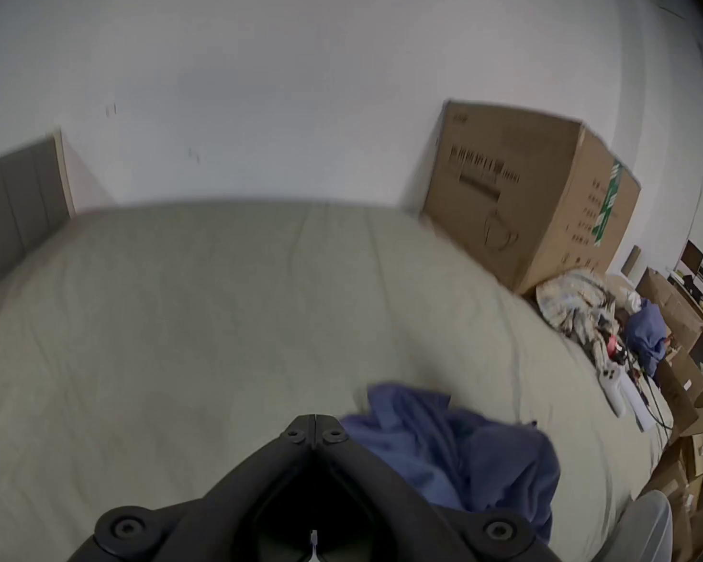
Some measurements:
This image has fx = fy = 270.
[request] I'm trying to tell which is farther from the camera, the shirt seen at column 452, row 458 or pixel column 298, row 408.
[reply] pixel column 298, row 408
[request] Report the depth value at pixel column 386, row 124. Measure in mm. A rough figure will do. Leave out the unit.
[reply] 915
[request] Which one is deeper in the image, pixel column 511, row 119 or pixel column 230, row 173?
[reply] pixel column 230, row 173
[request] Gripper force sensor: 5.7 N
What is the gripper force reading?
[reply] The gripper force reading is 5.7 N.
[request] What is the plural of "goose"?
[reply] Geese
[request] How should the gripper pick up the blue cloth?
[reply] Pinch a raised fold of the cloth between the jaws and lift it slowly.
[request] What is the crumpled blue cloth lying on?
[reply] The crumpled blue cloth is lying on the bed.
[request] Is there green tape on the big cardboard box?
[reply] Yes, there is a strip of green tape on its side.
